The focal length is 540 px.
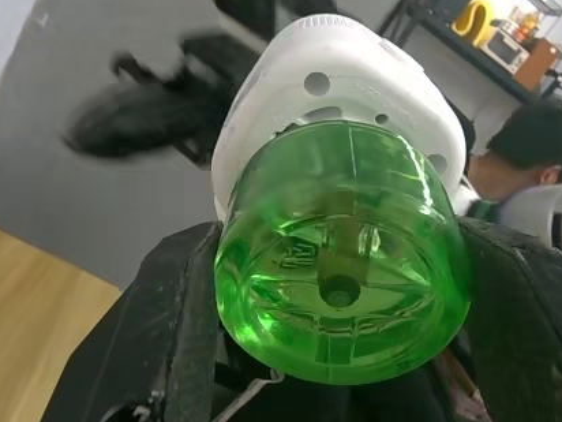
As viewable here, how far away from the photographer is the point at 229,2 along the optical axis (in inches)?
9.47

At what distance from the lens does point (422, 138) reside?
133 millimetres

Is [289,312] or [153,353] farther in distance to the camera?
[289,312]

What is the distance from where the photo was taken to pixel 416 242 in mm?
87

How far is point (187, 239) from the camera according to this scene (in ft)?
0.294

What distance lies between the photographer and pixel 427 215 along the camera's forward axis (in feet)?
0.285

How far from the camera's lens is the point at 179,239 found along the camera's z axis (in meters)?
0.090

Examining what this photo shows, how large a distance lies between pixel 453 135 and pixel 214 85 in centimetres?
13.1

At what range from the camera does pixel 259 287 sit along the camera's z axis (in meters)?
0.095

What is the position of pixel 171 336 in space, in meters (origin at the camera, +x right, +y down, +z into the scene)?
(-0.013, 0.015, 0.066)

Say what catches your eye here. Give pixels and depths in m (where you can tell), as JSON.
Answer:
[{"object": "heater", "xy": [334, 90], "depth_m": 0.121}, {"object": "person", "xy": [539, 152]}]

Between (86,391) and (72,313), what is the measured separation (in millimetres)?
496

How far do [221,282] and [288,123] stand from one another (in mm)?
48

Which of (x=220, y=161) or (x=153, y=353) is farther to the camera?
(x=220, y=161)

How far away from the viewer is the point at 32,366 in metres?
0.442

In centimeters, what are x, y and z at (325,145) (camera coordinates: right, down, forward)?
(0.8, -1.2, 10.1)

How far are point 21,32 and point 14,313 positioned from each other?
0.356 metres

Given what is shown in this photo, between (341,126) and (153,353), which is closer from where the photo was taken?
(153,353)
